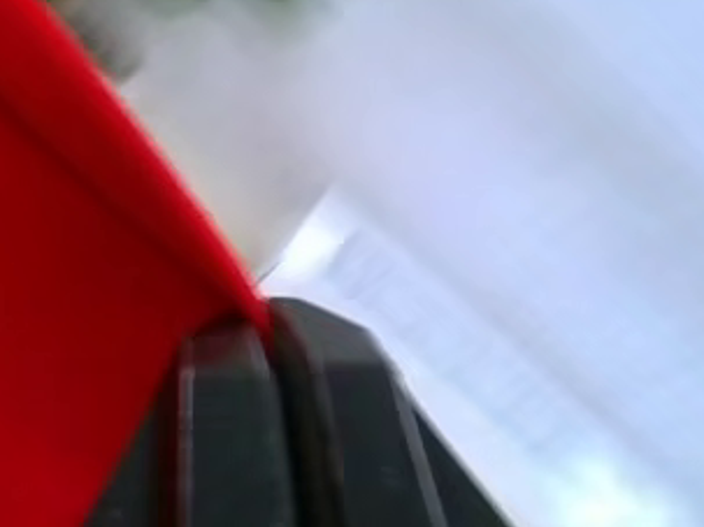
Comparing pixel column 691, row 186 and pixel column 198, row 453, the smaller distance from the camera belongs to pixel column 198, row 453.
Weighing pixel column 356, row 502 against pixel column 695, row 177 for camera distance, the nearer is pixel column 356, row 502.
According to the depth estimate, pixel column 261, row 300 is 0.083 meters from the camera.
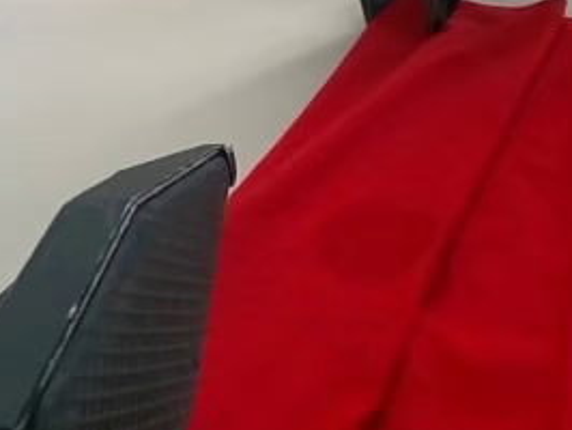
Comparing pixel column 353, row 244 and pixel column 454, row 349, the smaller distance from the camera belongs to pixel column 454, row 349.
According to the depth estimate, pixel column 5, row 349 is 0.065 meters from the camera.
